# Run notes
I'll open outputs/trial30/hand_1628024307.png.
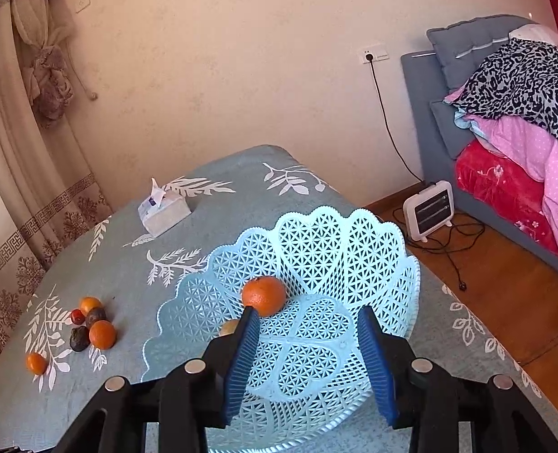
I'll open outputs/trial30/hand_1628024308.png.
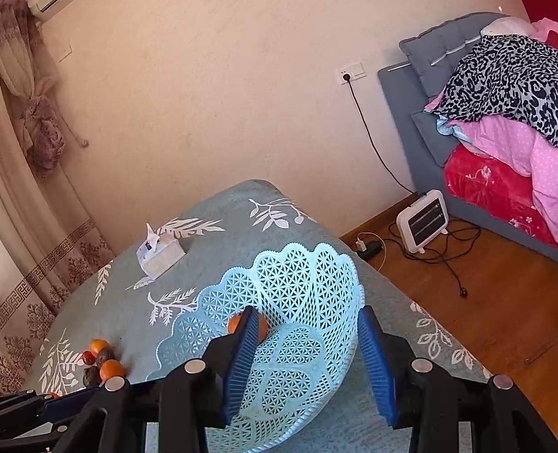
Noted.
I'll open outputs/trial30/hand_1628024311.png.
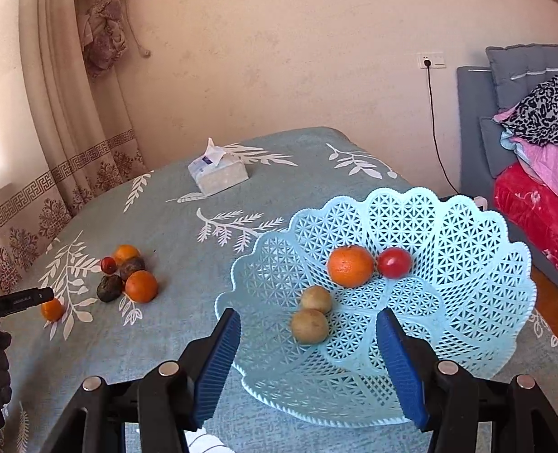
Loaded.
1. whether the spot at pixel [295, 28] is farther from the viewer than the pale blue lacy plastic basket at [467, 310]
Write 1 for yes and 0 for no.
1
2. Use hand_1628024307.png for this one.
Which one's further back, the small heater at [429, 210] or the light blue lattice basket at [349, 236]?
The small heater.
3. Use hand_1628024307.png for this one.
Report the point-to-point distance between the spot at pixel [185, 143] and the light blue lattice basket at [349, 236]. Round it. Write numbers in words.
Forty-eight inches.
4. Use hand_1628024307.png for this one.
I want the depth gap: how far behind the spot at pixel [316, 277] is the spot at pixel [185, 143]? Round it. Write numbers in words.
Forty inches.
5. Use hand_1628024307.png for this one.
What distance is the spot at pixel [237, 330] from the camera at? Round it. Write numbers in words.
Four inches.
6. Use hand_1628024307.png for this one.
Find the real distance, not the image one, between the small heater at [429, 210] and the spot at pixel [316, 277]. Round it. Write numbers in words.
Forty-nine inches.
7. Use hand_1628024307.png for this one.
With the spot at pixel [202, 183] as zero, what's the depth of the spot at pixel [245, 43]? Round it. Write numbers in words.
Nineteen inches.
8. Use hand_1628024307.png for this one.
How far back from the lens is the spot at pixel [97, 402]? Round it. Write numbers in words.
Two inches.
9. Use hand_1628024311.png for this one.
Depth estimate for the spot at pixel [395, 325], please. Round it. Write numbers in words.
Four inches.
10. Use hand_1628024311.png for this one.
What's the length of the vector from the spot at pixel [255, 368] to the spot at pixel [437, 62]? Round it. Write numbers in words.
Sixty-six inches.
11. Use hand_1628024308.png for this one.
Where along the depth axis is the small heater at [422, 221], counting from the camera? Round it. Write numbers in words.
Fifty inches.
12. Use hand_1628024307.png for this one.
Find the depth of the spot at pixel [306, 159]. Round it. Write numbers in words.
Fifty-seven inches.
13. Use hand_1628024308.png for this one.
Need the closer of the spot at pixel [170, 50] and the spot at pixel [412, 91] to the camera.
The spot at pixel [170, 50].
